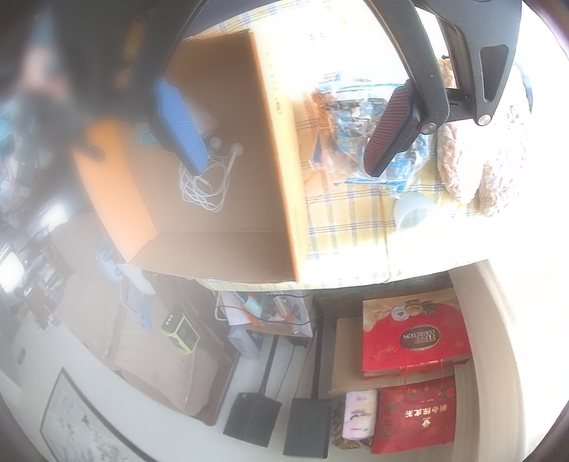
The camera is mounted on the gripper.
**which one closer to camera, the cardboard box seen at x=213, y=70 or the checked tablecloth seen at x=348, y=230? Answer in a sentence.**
The cardboard box is the nearer one.

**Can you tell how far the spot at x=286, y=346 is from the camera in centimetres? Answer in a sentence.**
It's about 97.1 centimeters away.

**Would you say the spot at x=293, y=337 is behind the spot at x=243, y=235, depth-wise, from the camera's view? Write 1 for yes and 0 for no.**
1

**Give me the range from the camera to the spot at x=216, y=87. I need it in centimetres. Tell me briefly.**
20.3 centimeters, roughly.

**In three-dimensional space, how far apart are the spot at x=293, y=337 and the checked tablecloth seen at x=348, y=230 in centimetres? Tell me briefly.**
Close to 73.5 centimeters.

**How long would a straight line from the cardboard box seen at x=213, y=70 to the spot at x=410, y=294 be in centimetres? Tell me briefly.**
Roughly 70.5 centimeters.

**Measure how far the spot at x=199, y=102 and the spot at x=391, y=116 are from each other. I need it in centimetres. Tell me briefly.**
Close to 23.5 centimeters.

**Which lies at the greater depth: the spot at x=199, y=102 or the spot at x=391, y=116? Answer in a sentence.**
It's the spot at x=199, y=102.

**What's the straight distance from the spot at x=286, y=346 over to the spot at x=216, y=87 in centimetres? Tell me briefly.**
roughly 105.9 centimeters

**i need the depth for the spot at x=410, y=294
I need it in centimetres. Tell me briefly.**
57.4 centimeters, roughly.

